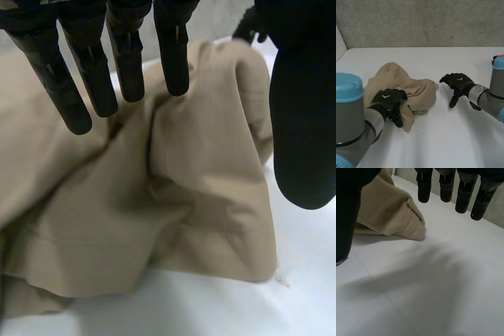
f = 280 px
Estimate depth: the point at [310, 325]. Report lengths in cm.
Around 24.9 cm

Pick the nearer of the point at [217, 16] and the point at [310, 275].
The point at [310, 275]

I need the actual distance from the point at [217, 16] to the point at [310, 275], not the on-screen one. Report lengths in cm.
Around 76.0 cm

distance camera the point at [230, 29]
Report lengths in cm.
Around 83.6 cm

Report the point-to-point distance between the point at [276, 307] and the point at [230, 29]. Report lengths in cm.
Around 80.4 cm

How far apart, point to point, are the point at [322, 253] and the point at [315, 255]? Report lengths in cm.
Around 0.8 cm

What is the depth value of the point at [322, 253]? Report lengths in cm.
Around 29.2 cm

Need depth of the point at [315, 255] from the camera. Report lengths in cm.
Around 29.2 cm

